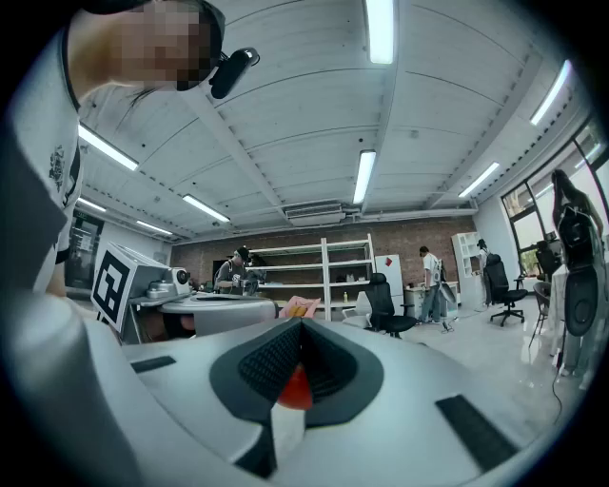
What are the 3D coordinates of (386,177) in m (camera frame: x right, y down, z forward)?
(1.407, -1.133, 2.193)

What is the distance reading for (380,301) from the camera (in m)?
1.812

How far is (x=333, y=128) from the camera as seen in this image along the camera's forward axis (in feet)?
4.540

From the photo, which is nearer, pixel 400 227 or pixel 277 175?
pixel 277 175

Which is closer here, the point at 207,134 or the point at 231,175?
the point at 207,134

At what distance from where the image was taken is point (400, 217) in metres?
2.891

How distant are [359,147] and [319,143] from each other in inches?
21.34

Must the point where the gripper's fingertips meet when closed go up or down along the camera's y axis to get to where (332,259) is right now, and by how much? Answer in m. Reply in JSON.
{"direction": "down", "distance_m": 0.336}

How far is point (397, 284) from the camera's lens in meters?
2.327

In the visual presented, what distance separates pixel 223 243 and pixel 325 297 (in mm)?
3299

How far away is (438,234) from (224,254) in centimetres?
565.9

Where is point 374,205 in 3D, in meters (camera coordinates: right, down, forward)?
(1.610, -0.857, 3.154)

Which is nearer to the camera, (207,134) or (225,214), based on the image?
(207,134)

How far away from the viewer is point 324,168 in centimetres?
202.8

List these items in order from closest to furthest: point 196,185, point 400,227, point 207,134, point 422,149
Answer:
point 207,134 < point 422,149 < point 196,185 < point 400,227

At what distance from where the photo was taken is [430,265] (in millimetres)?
2048

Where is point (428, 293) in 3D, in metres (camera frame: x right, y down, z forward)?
(2.192, 0.923, 2.027)

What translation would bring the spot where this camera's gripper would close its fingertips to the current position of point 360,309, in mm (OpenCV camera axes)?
(889, 1056, 2037)

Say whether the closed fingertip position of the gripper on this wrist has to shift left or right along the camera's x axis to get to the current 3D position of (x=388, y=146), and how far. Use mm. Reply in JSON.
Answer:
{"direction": "right", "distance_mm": 1120}

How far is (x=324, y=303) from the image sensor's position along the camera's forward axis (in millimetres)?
2462

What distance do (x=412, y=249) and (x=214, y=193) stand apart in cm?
426.8

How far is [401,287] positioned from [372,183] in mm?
1935

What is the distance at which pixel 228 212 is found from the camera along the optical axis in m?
3.032

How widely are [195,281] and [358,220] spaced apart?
4.989m

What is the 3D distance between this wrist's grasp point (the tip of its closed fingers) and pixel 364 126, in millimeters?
1971

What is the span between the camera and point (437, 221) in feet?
9.219

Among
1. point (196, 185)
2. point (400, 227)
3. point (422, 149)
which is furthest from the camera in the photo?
point (400, 227)
